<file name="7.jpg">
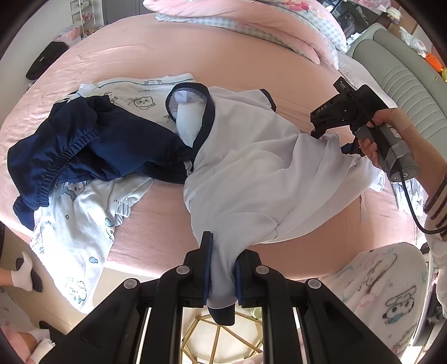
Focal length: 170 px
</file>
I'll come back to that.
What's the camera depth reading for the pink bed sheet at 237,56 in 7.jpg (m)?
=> 0.391 meters
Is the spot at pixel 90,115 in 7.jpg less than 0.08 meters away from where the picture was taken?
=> no
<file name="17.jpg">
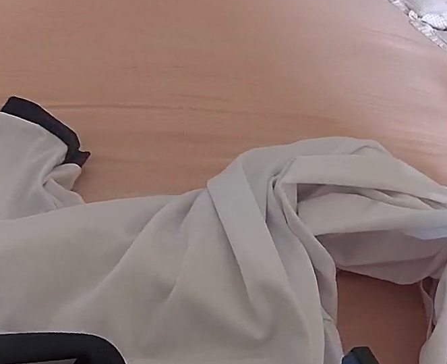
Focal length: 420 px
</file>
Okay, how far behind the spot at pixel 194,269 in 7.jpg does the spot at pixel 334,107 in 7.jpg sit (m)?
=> 0.103 meters
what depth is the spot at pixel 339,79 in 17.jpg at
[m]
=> 0.404 meters
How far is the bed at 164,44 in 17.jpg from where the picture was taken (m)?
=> 0.387 meters
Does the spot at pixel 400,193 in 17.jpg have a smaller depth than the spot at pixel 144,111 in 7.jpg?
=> yes
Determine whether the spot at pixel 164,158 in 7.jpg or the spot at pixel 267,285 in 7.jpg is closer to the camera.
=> the spot at pixel 267,285 in 7.jpg
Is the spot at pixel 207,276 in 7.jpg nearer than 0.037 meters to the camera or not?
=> no
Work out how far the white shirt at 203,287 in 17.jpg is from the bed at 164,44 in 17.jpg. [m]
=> 0.307 meters
